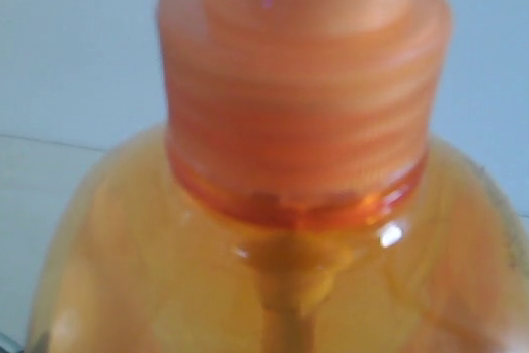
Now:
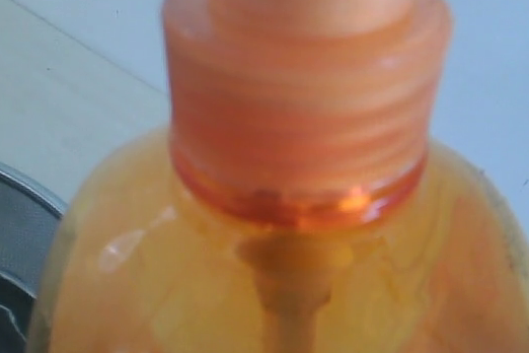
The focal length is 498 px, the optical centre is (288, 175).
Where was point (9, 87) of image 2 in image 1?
out of view
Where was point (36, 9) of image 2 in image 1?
out of view
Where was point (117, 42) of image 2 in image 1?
out of view
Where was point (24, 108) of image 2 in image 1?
out of view
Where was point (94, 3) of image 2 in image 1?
out of view
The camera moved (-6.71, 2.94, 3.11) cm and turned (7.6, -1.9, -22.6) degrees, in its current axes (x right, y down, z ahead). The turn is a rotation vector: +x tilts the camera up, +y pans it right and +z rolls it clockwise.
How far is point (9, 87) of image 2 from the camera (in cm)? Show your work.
Match in image 1: out of view, so can't triangulate
Depth ≈ 36.6 cm
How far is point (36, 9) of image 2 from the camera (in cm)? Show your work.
Match in image 1: out of view, so can't triangulate
Depth ≈ 45.3 cm
